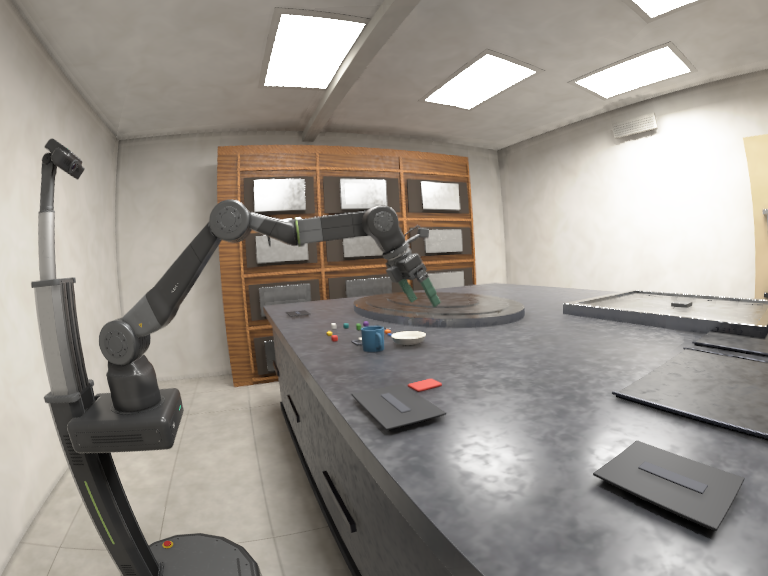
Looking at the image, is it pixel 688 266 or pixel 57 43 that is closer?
pixel 57 43

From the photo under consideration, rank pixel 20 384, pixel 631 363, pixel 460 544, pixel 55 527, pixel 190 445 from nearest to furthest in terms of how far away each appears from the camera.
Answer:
pixel 460 544, pixel 631 363, pixel 55 527, pixel 20 384, pixel 190 445

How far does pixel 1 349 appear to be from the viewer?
1.175 m

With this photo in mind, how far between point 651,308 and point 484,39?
2.292 metres

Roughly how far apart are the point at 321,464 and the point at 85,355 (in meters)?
2.518

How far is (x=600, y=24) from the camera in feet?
6.007

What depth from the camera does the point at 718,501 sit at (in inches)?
10.42

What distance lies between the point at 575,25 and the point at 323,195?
3.016 meters

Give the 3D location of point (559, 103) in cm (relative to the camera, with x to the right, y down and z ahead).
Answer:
(202.3, -212.7, 343.0)

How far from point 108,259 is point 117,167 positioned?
1169mm

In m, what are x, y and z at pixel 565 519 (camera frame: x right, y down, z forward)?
(0.237, 0.303, 0.361)

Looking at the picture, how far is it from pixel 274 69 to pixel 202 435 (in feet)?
10.145

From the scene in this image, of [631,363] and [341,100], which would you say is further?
[341,100]

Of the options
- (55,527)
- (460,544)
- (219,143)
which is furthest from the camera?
(219,143)

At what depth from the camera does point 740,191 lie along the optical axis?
7.031 feet

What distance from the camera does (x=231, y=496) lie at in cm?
170.1

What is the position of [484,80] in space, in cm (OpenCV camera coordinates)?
(97.9, -202.2, 301.1)

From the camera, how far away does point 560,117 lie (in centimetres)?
385.5

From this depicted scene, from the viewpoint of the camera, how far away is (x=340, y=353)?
1326mm

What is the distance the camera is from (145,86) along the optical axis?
2.361 metres

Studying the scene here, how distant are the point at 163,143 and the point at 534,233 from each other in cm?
520.4

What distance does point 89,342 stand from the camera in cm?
249.7

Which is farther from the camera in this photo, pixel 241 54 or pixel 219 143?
pixel 219 143
